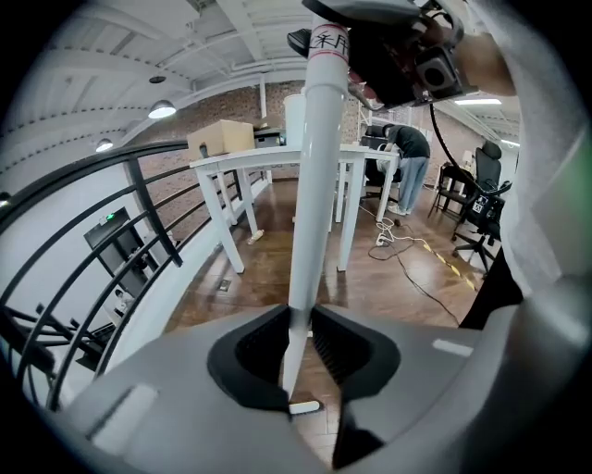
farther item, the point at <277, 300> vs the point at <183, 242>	the point at <183, 242>
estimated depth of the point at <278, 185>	3130 mm
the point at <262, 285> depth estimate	879 mm
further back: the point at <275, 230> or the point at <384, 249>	the point at <275, 230>
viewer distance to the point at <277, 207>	1978 mm
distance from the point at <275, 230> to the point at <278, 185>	2033 mm
